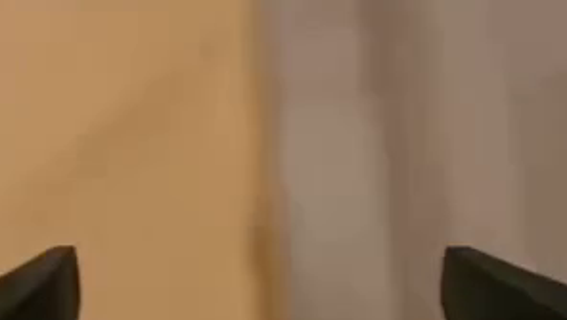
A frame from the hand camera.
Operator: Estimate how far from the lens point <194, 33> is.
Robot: Approximately 0.246 meters
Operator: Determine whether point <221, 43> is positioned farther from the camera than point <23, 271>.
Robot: Yes
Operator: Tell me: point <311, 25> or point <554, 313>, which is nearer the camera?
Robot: Point <554, 313>
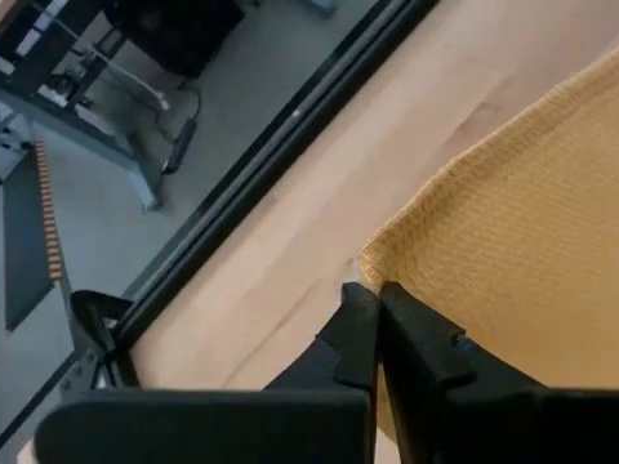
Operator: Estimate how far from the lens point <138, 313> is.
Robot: Approximately 0.445 meters
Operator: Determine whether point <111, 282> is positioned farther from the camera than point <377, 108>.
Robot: Yes
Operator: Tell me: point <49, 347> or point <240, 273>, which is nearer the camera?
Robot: Point <240, 273>
